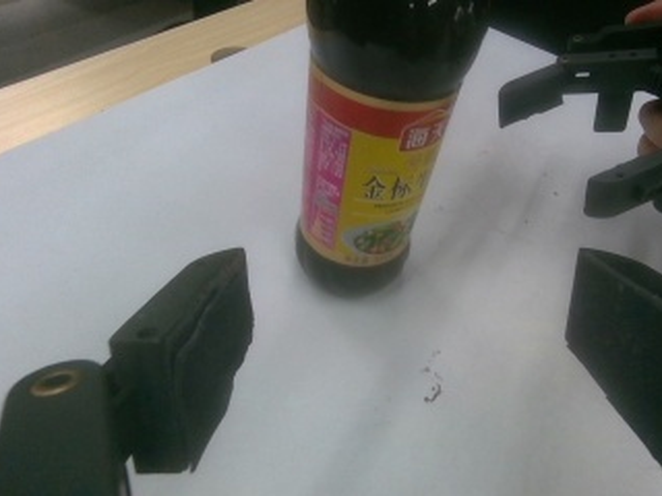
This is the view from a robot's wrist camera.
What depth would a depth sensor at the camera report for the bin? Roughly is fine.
can't see any bin
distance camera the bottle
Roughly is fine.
18 cm
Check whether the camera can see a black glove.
no
